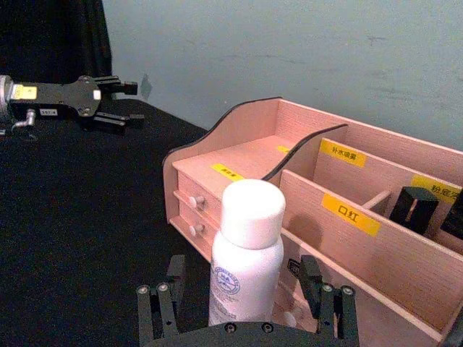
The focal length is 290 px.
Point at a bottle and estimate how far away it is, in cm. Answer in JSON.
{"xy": [246, 260], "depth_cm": 15.6}
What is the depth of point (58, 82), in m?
0.883
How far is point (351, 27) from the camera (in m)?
0.378
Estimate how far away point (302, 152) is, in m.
0.287
